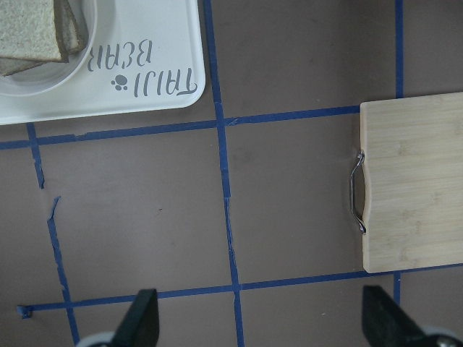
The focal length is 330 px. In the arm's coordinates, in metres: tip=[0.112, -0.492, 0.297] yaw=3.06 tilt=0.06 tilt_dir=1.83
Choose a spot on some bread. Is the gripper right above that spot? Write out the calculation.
Bread: pixel (31, 35)
Where the gripper would land: (238, 184)
Gap right in the image ≈ -0.235 m
Gap up in the image ≈ 0.184 m
Image right, in the arm's axes = (cos(yaw), sin(yaw)) = (cos(3.06), sin(3.06)) = (-0.997, 0.082)
Image up, in the arm's axes = (-sin(yaw), cos(yaw)) = (-0.082, -0.997)
Move = gap right × image right + gap up × image up = -0.235 × (-0.997, 0.082) + 0.184 × (-0.082, -0.997) = (0.219, -0.203) m
New position = tip + move = (0.112, -0.492) + (0.219, -0.203) = (0.331, -0.695) m
Distance to move = √(0.219² + (-0.203)²) = 0.299 m
Lined up (within 0.02 m)? 0.299 ≥ 0.02, so no
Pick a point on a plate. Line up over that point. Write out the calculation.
Plate: pixel (42, 79)
Where the gripper would land: (238, 184)
Gap right in the image ≈ -0.244 m
Gap up in the image ≈ 0.141 m
Image right, in the arm's axes = (cos(yaw), sin(yaw)) = (cos(3.06), sin(3.06)) = (-0.997, 0.082)
Image up, in the arm's axes = (-sin(yaw), cos(yaw)) = (-0.082, -0.997)
Move = gap right × image right + gap up × image up = -0.244 × (-0.997, 0.082) + 0.141 × (-0.082, -0.997) = (0.232, -0.161) m
New position = tip + move = (0.112, -0.492) + (0.232, -0.161) = (0.344, -0.653) m
Distance to move = √(0.232² + (-0.161)²) = 0.282 m
Already lined up (within 0.02 m)? 0.282 ≥ 0.02, so no
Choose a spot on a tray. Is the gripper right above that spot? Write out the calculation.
Tray: pixel (143, 65)
Where the gripper would land: (238, 184)
Gap right in the image ≈ -0.116 m
Gap up in the image ≈ 0.155 m
Image right, in the arm's axes = (cos(yaw), sin(yaw)) = (cos(3.06), sin(3.06)) = (-0.997, 0.082)
Image up, in the arm's axes = (-sin(yaw), cos(yaw)) = (-0.082, -0.997)
Move = gap right × image right + gap up × image up = -0.116 × (-0.997, 0.082) + 0.155 × (-0.082, -0.997) = (0.103, -0.164) m
New position = tip + move = (0.112, -0.492) + (0.103, -0.164) = (0.215, -0.656) m
Distance to move = √(0.103² + (-0.164)²) = 0.194 m
Lined up (within 0.02 m)? 0.194 ≥ 0.02, so no
